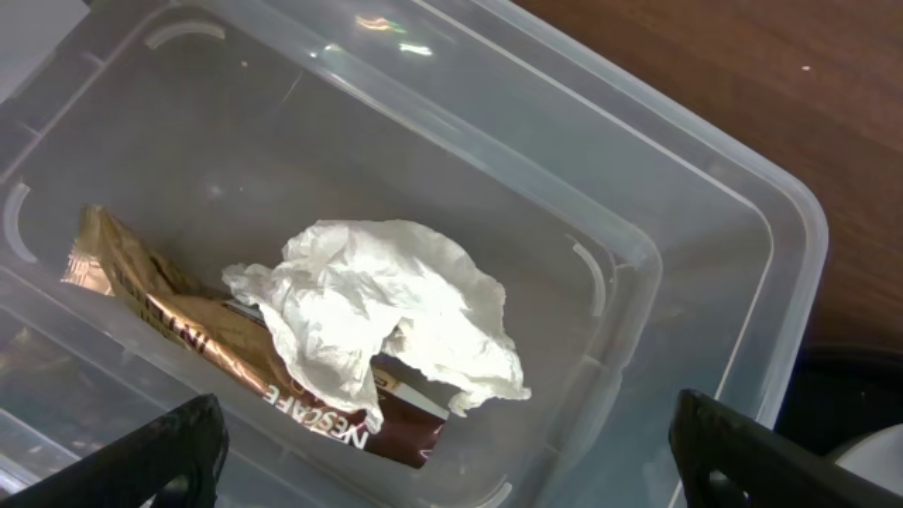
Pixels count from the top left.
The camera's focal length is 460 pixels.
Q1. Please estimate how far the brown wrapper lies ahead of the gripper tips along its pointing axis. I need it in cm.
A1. 8.5 centimetres.

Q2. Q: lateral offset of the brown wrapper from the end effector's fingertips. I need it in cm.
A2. 10.2 centimetres left.

